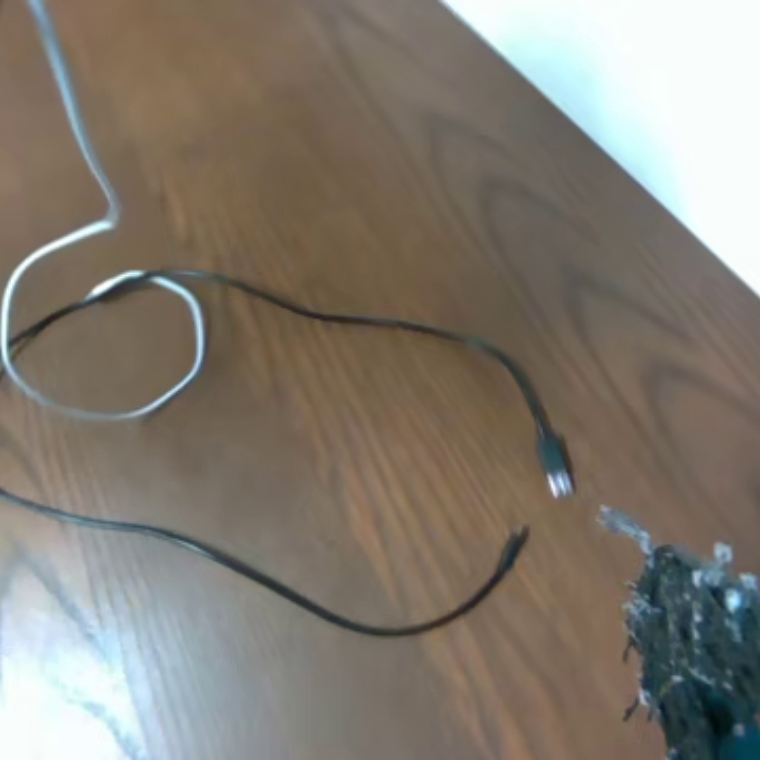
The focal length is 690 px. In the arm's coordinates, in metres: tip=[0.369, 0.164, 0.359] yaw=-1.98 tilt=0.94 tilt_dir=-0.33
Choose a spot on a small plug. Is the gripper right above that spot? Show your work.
Small plug: pixel (556, 463)
Spot straight below the gripper: (350, 730)
Gap right in the image ≈ 0.146 m
Gap up in the image ≈ 0.164 m
Image right, in the arm's axes = (cos(yaw), sin(yaw)) = (cos(-1.98), sin(-1.98)) = (-0.398, -0.917)
Image up, in the arm's axes = (-sin(yaw), cos(yaw)) = (0.917, -0.398)
Move = gap right × image right + gap up × image up = 0.146 × (-0.398, -0.917) + 0.164 × (0.917, -0.398) = (0.092, -0.199) m
New position = tip + move = (0.369, 0.164) + (0.092, -0.199) = (0.461, -0.035) m
Distance to move = √(0.092² + (-0.199)²) = 0.219 m
Lined up (within 0.02 m)? 0.219 ≥ 0.02, so no
